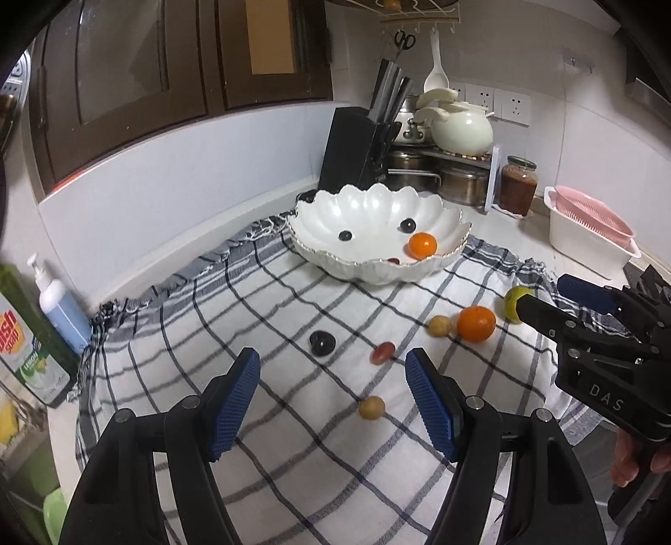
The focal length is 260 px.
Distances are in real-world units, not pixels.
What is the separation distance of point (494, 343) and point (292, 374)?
234 mm

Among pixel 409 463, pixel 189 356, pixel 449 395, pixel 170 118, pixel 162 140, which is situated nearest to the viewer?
pixel 449 395

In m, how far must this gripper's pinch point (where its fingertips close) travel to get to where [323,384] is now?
0.13

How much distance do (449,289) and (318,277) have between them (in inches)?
7.51

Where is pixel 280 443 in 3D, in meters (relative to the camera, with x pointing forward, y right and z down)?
(0.194, -0.046, 0.140)

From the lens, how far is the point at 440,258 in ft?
0.92

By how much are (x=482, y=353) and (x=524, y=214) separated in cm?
49.6

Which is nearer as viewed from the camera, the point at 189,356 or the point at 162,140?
the point at 189,356

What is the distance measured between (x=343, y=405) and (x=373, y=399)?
3.2 cm

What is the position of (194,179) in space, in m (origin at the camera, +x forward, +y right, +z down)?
(0.392, -0.251, -0.192)

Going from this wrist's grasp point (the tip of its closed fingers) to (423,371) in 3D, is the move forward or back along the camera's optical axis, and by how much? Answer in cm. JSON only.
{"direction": "back", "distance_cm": 3.6}

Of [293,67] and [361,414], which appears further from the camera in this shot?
[293,67]

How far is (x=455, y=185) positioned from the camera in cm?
54.9

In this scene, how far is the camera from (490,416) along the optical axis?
0.210 ft

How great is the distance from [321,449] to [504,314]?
27.7 cm

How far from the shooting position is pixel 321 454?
186mm

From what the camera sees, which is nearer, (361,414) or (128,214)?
(361,414)

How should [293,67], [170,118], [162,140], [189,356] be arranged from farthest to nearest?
1. [293,67]
2. [170,118]
3. [162,140]
4. [189,356]

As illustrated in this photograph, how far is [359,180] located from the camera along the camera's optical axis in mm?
512

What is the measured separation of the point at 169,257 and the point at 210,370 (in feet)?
0.83

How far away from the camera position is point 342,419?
0.693 feet

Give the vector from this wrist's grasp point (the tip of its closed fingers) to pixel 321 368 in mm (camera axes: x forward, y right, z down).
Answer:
(126, -11, 51)

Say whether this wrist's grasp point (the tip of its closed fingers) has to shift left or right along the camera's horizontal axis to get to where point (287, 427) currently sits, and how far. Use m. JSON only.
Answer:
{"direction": "left", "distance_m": 0.041}

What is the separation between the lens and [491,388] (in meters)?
0.21

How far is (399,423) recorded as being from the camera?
20.2 centimetres

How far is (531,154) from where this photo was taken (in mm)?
483

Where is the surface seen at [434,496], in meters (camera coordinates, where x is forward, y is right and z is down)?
(0.143, 0.082, 0.171)
